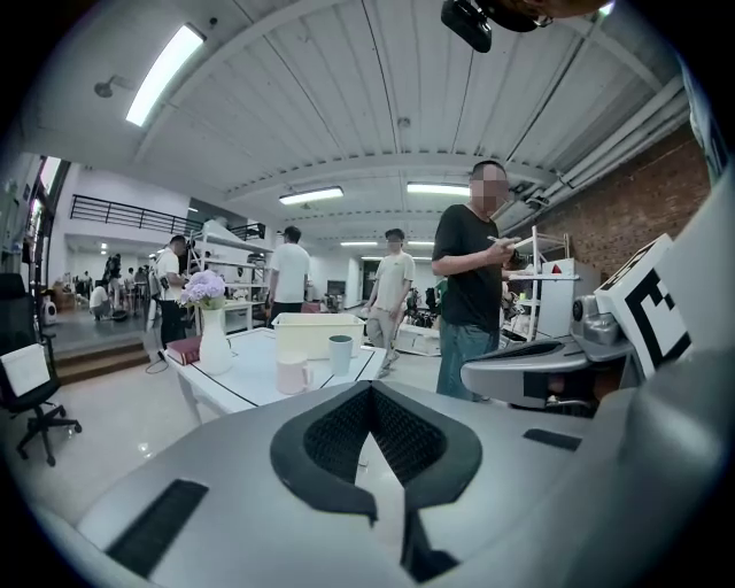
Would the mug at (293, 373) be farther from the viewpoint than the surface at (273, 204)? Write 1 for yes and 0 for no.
0
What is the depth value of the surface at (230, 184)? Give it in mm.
2407 mm
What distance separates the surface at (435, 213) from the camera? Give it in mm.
3600 mm
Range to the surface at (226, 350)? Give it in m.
0.447 m
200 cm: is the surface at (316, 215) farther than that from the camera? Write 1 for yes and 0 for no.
1
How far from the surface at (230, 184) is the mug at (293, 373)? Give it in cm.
387.6 cm
